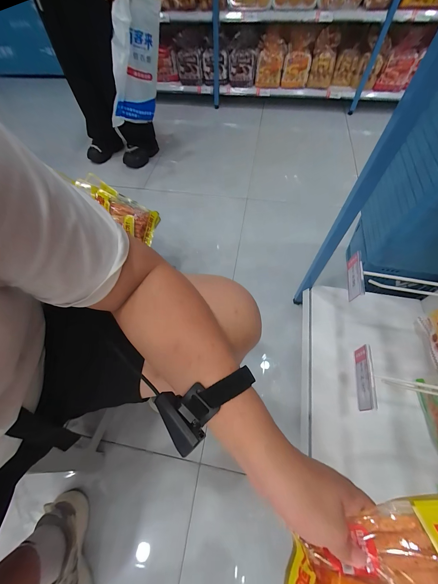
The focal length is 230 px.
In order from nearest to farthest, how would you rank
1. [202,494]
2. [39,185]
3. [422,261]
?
[39,185] → [202,494] → [422,261]

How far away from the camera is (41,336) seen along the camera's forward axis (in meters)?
0.33

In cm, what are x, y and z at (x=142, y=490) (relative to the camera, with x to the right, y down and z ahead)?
(-21.3, 55.2, 61.0)

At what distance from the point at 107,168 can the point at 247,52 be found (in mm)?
1159

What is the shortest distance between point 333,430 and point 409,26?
2.18 meters

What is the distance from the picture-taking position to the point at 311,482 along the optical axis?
7.83 inches

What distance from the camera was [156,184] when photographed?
1.31 meters

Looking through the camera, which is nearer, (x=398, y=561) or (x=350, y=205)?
(x=398, y=561)

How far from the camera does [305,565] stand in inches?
8.73

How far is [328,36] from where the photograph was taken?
4.924ft

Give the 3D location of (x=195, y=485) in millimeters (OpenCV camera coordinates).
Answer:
(-66, 540, 619)

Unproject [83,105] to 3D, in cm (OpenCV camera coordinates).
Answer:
(-65.4, -88.7, 110.8)

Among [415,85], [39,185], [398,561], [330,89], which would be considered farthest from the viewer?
[330,89]

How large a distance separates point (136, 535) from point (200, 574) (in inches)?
7.03

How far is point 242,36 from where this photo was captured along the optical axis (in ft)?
4.77

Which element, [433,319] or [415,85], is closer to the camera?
[415,85]

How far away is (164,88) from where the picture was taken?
166.4 centimetres

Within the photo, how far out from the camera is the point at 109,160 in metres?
1.34

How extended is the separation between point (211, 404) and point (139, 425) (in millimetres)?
584

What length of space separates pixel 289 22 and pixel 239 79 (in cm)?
38.1

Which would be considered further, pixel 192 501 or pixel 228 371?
pixel 192 501

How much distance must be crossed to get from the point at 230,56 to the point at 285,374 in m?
1.88

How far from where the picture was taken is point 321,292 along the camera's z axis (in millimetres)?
803
